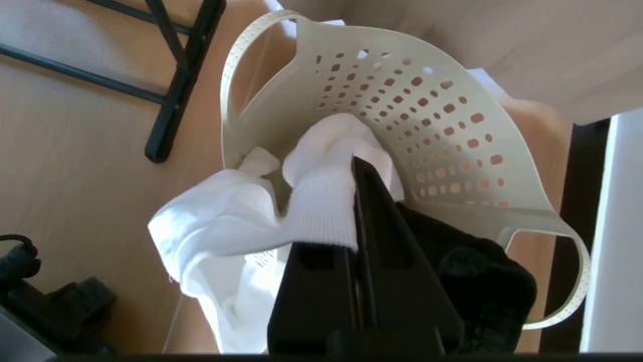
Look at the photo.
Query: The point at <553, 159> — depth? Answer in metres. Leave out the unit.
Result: 0.840
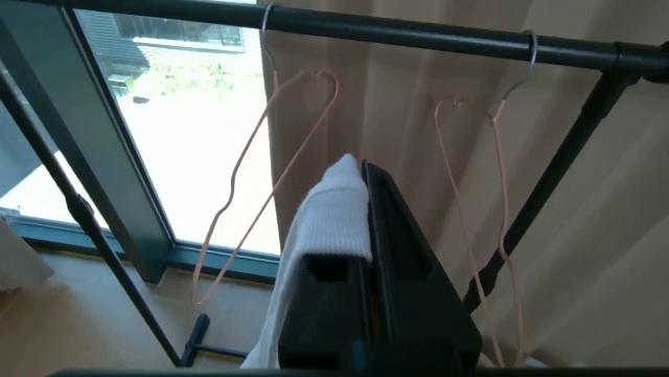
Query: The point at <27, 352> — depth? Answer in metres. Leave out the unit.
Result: 1.224
